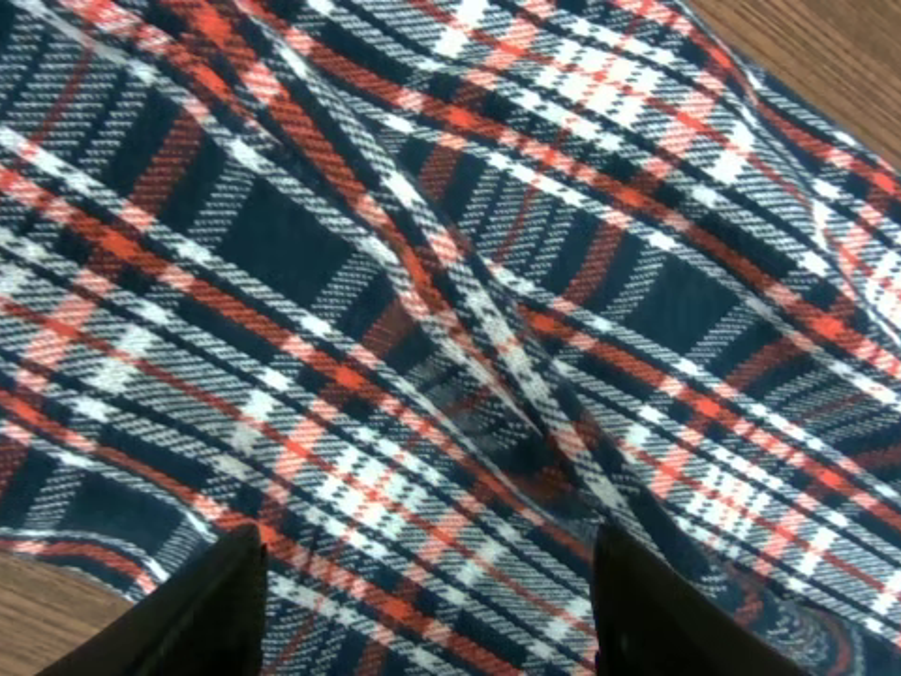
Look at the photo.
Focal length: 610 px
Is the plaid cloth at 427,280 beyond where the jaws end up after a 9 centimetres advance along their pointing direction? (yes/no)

no

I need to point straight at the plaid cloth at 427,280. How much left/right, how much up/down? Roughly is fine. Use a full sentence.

The in-plane displacement between the gripper axis and the plaid cloth at 427,280 amounts to 0 centimetres left and 3 centimetres up.

